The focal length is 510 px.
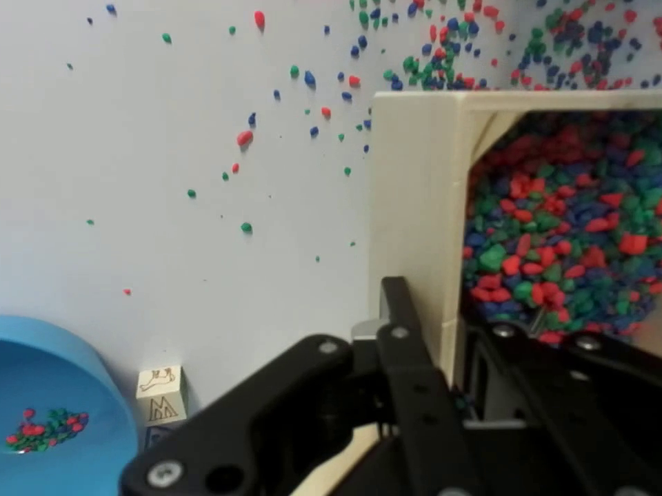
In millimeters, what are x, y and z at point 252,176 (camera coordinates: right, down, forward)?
(-51, -47, 331)

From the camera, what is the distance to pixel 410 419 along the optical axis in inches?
3.48

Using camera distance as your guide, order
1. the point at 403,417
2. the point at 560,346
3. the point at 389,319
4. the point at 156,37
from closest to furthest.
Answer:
the point at 403,417
the point at 560,346
the point at 389,319
the point at 156,37

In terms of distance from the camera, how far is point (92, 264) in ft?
1.09

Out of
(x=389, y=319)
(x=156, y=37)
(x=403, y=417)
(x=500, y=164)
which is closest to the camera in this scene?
(x=403, y=417)

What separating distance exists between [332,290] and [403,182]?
22.5cm

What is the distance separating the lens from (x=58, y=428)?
37.5cm

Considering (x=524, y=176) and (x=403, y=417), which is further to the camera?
(x=524, y=176)

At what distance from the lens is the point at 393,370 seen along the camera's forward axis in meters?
0.10

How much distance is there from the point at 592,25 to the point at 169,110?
0.917ft

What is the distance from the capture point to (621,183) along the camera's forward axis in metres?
0.19

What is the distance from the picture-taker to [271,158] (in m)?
0.33

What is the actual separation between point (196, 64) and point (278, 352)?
0.22 meters

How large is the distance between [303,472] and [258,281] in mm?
260

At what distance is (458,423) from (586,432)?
0.02m

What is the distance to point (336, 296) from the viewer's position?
0.39 m

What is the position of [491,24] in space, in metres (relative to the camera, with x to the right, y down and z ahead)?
(0.102, -0.142, 0.321)

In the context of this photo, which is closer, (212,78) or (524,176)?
(524,176)

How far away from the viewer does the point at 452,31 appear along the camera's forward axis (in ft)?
1.04

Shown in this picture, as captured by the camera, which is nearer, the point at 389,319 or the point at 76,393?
the point at 389,319

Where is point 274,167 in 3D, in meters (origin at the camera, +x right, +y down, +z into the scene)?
(-0.037, -0.053, 0.331)

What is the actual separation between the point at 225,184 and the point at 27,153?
114 mm

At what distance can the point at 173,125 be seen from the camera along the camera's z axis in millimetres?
307
